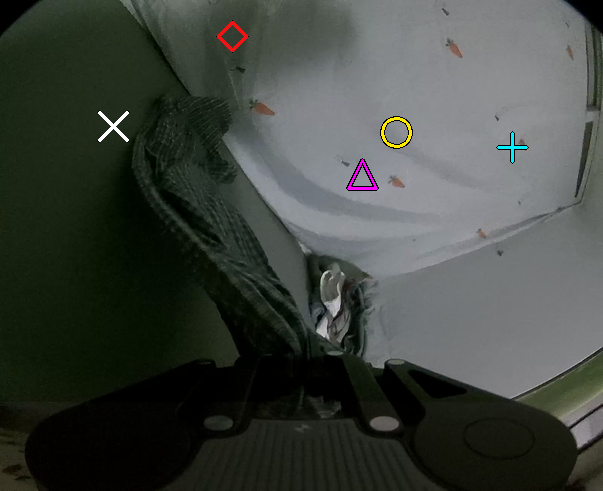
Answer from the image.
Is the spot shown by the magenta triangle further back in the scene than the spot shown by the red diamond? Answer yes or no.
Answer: yes
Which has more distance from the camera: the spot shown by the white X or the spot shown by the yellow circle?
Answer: the spot shown by the yellow circle
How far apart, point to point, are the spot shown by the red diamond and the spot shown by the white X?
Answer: about 38.3 centimeters
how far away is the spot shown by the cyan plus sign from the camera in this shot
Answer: about 70.2 centimeters
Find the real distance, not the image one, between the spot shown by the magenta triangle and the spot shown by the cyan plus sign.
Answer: about 56.8 centimeters
